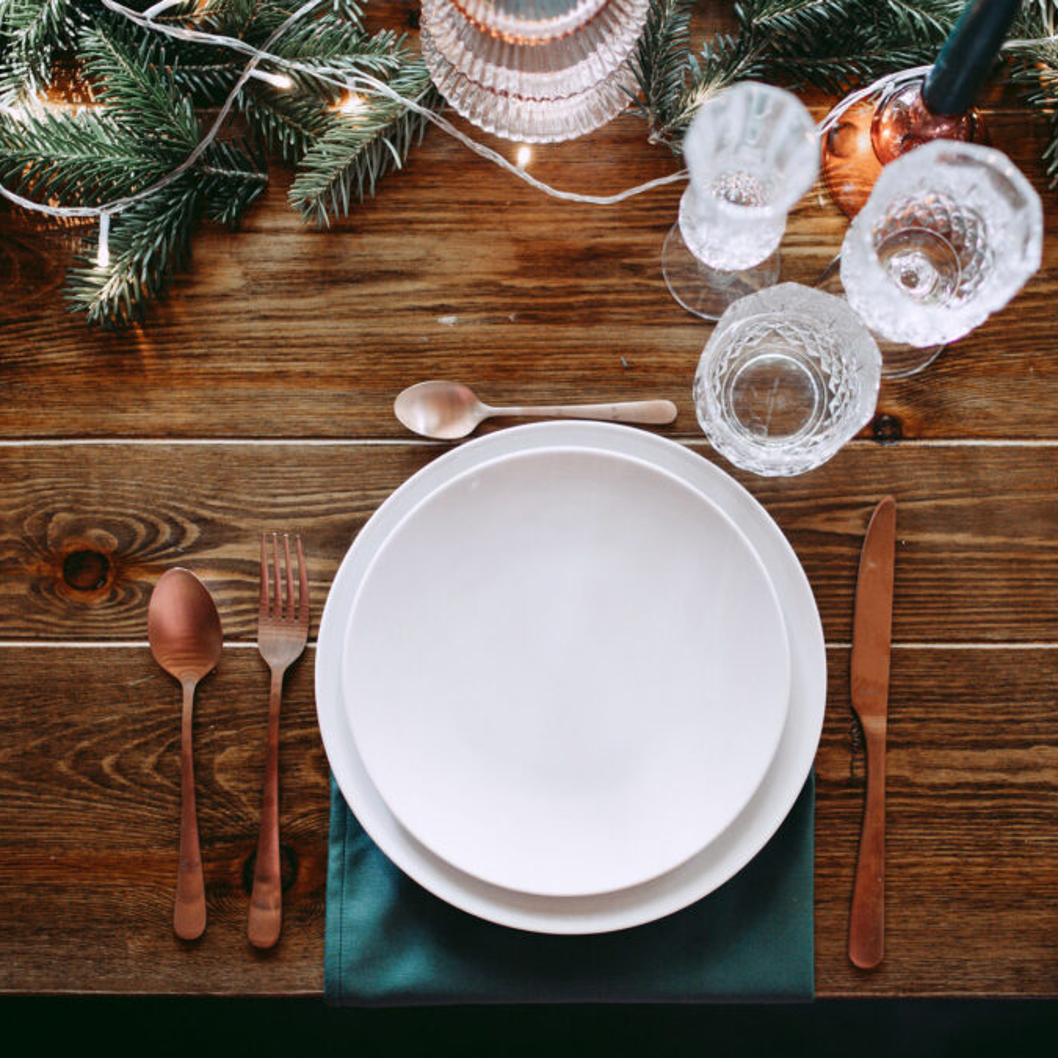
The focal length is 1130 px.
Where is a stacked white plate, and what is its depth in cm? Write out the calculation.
Position in the image: (569, 677)
Edge pixels: (543, 931), (599, 423)
Apparent size = √((599 − 543)² + (931 − 423)²) = 511 px
True size ≈ 24.7 cm
Depth = focal length × true size / apparent size = 1130 × 24.7 / 511 = 54.6 cm
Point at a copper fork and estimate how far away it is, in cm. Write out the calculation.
Position in the image: (278, 655)
Edge pixels: (264, 947), (284, 533)
Apparent size = √((284 − 264)² + (947 − 533)²) = 414 px
True size ≈ 21.3 cm
Depth = focal length × true size / apparent size = 1130 × 21.3 / 414 = 58.1 cm
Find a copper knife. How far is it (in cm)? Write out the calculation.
Position in the image: (873, 731)
Edge pixels: (867, 967), (880, 500)
Apparent size = √((880 − 867)² + (967 − 500)²) = 467 px
True size ≈ 23.9 cm
Depth = focal length × true size / apparent size = 1130 × 23.9 / 467 = 57.8 cm
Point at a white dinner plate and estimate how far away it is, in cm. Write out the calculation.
Position in the image: (696, 865)
Edge pixels: (391, 861), (776, 530)
Apparent size = √((776 − 391)² + (861 − 530)²) = 508 px
True size ≈ 24.5 cm
Depth = focal length × true size / apparent size = 1130 × 24.5 / 508 = 54.5 cm
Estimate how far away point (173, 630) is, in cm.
58.5
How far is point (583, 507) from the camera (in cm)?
54.8
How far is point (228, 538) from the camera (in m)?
0.596
